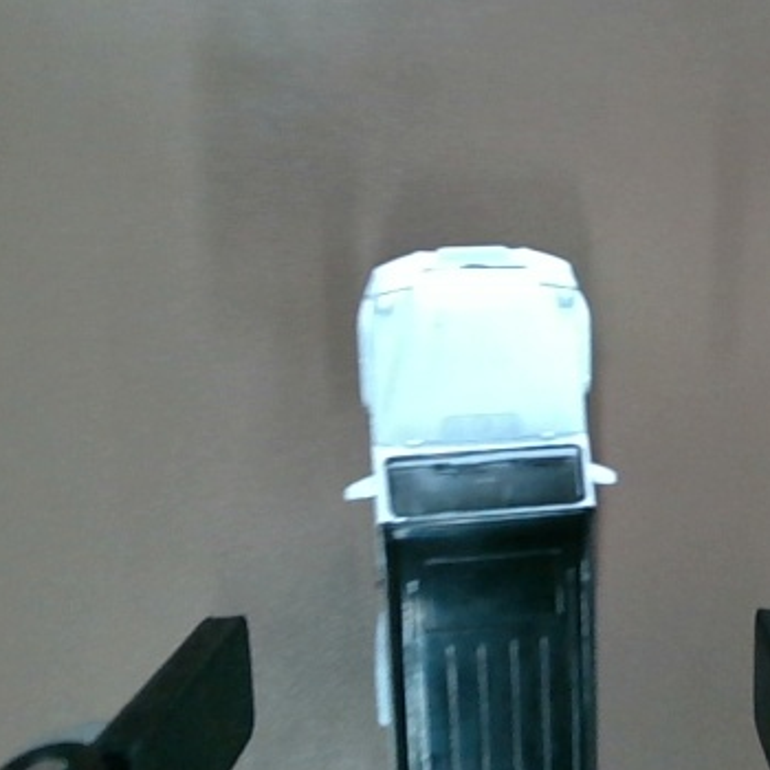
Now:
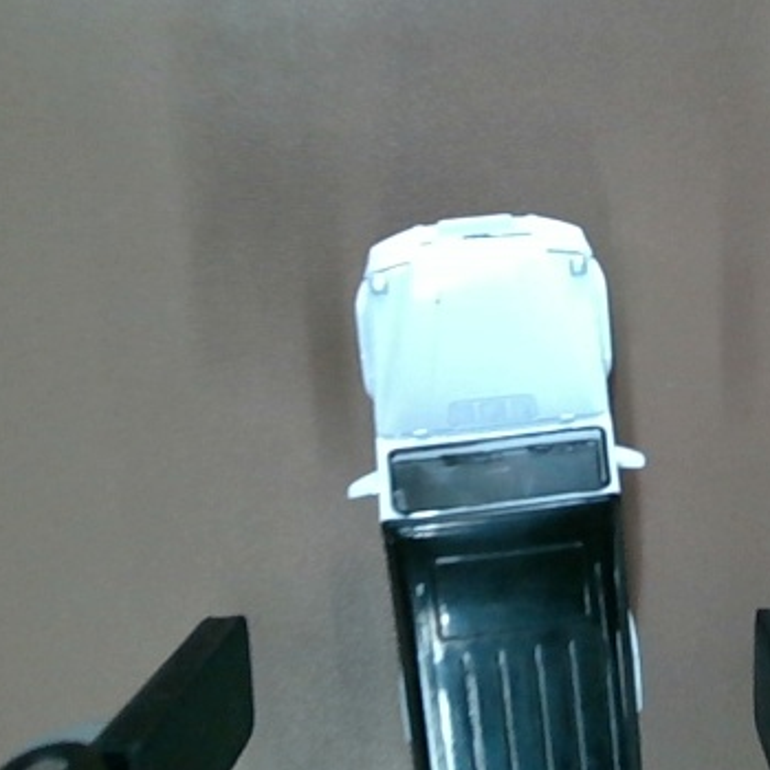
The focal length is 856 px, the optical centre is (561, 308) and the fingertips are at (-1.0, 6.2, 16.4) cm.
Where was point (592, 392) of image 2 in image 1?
[572, 413]
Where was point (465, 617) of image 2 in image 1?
[449, 612]
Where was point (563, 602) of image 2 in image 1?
[538, 602]
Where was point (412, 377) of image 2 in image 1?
[410, 392]
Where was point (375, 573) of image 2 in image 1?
[358, 563]
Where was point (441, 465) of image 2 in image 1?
[433, 473]
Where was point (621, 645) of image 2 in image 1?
[586, 639]
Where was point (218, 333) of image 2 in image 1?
[222, 333]
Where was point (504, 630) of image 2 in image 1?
[484, 625]
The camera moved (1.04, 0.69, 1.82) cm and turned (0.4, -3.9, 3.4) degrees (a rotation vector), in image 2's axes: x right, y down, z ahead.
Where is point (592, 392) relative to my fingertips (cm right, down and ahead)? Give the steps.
Same point in image 1: (572, 413)
Lens distortion: small
With the camera's turn undone = (572, 413) rotated by (-0.4, 3.9, -3.4) degrees = (637, 417)
Parallax in x = 637 - 592 = 45 px
Pixels from centre = 637 - 561 = 76 px
Depth = (focal length × move right - pixels from centre × move ahead) / parallax = (856 × 1.04 - 76 × 1.82) / 45 = (890.24 - 138.32) / 45 = 751.92 / 45 = 16.7 cm
Right of the camera = (x - centre x) × depth / focal length = (592 - 561) × 16.7 / 856 = 0.6 cm
Down from the camera = (y - centre y) × depth / focal length = (392 - 308) × 16.7 / 856 = 1.6 cm
From the fingertips = (right, down, depth) - fingertips = (0.6, 1.6, 16.7) - (-1.0, 6.2, 16.4) = (1.6, -4.6, 0.3) cm
Is that point where the fingertips would close? no
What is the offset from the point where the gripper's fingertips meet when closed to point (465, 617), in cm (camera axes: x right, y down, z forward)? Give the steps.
Same point in image 1: (449, 612)
Lens distortion: small
With the camera's turn undone = (449, 612) rotated by (-0.4, 3.9, -3.4) degrees = (526, 621)
Parallax in x = 526 - 465 = 61 px
Pixels from centre = 526 - 561 = -35 px
Depth = (focal length × move right - pixels from centre × move ahead) / parallax = (856 × 1.04 - (-35) × 1.82) / 61 = (890.24 - (-63.7)) / 61 = 953.94 / 61 = 15.6 cm
Right of the camera = (x - centre x) × depth / focal length = (465 - 561) × 15.6 / 856 = -1.7 cm
Down from the camera = (y - centre y) × depth / focal length = (617 - 308) × 15.6 / 856 = 5.6 cm
From the fingertips = (right, down, depth) - fingertips = (-1.7, 5.6, 15.6) - (-1.0, 6.2, 16.4) = (-0.7, -0.6, -0.8) cm
Is that point where the fingertips would close? yes
